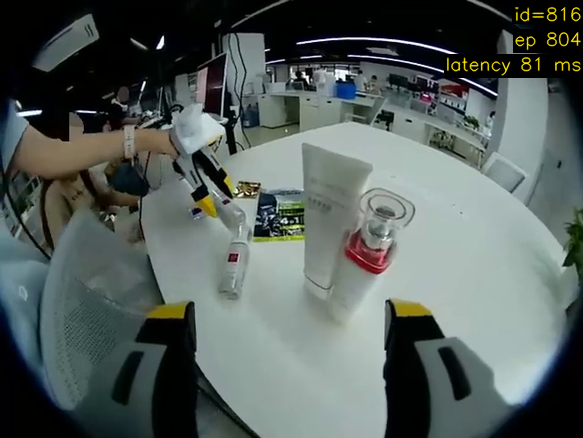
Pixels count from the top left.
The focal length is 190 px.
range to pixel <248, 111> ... 359.0 cm
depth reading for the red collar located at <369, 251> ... 12.9 cm
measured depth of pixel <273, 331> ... 20.3 cm
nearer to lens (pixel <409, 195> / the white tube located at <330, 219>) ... The white tube located at <330, 219>
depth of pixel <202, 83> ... 57.7 cm
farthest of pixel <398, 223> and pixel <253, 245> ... Pixel <253, 245>
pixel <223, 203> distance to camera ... 36.1 cm
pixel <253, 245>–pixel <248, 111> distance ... 409.6 cm
